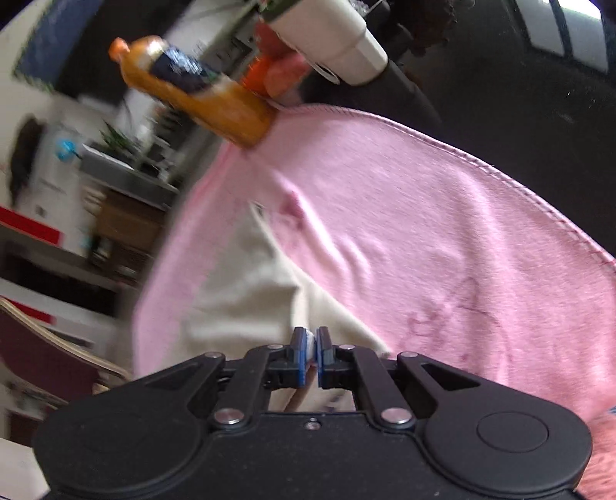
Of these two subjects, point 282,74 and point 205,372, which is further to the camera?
point 282,74

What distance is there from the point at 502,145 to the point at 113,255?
2767 millimetres

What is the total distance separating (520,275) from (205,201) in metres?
0.500

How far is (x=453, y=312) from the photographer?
0.152 meters

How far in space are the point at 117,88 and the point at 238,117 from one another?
216.5 cm

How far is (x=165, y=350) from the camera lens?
1.415 ft

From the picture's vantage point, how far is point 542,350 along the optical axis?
108 mm

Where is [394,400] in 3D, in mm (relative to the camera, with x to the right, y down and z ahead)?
(19, 32, 62)

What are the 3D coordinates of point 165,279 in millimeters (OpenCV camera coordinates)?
(-308, 25, 538)

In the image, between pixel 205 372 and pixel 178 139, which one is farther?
pixel 178 139

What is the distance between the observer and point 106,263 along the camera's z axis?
215.2 centimetres

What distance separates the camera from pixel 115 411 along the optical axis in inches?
1.93

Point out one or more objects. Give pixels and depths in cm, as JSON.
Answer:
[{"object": "white cylindrical container", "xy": [330, 34], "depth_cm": 22.2}, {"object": "dark tabletop", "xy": [519, 96], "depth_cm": 14.9}, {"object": "dark label", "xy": [192, 90], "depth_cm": 31.7}]

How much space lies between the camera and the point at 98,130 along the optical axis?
1662 millimetres

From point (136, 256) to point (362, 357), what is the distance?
2698mm

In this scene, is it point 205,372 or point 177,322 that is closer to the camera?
point 205,372

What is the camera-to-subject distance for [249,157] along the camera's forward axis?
409mm

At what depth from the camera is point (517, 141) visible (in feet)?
0.483
